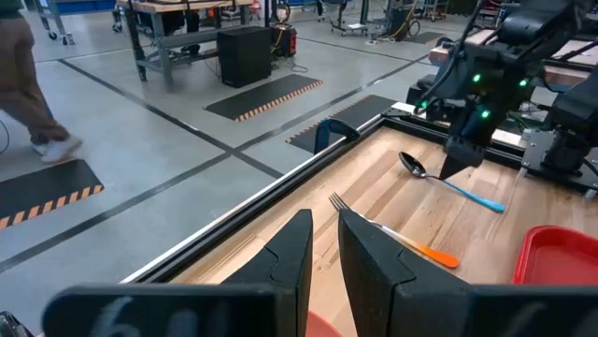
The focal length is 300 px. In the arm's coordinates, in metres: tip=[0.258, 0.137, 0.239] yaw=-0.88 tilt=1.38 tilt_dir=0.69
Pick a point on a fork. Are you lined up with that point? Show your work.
Fork: at (443, 257)
Going straight down, the gripper lands: below the picture
Gap right in the picture ≈ 0.195 m
Gap up in the picture ≈ 0.215 m
Picture right, in the arm's axes = (cos(yaw), sin(yaw)) = (cos(-0.88), sin(-0.88)) = (0.637, -0.771)
Picture up, in the arm's axes = (-sin(yaw), cos(yaw)) = (0.771, 0.637)
Move = gap right · picture right + gap up · picture up = 0.195 · (0.637, -0.771) + 0.215 · (0.771, 0.637) = (0.290, -0.013) m
New position = tip + move = (0.258, 0.137) + (0.290, -0.013) = (0.548, 0.124) m
Length of the move = √(0.290² + (-0.013)²) = 0.290 m
Lined up (within 0.02 m)? 0.290 ≥ 0.02, so no
